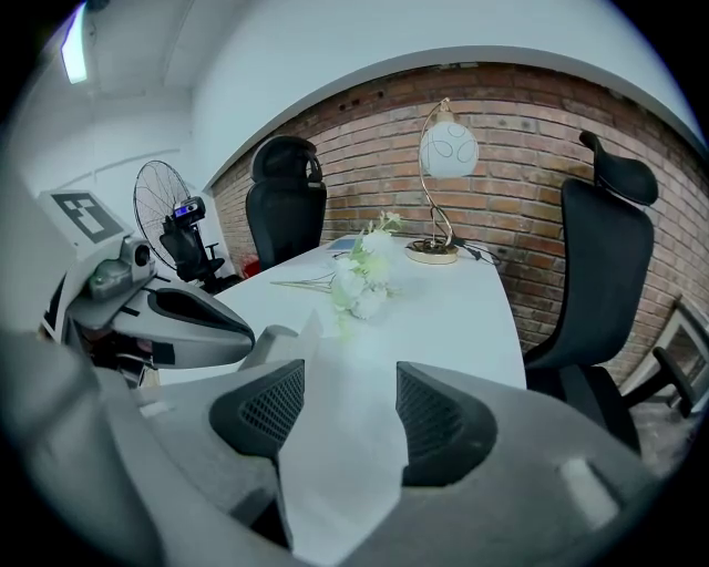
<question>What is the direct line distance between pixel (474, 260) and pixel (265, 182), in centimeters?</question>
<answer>61.8 centimeters</answer>
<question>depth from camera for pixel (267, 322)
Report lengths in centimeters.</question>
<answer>Looks like 27.0 centimeters.</answer>
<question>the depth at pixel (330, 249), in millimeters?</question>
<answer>That's 589 millimeters.</answer>
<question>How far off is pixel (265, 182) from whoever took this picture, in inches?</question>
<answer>Looks like 15.5 inches.</answer>
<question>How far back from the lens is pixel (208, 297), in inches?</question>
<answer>Approximately 5.2 inches.</answer>
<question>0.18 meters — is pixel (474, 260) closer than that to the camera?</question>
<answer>no</answer>
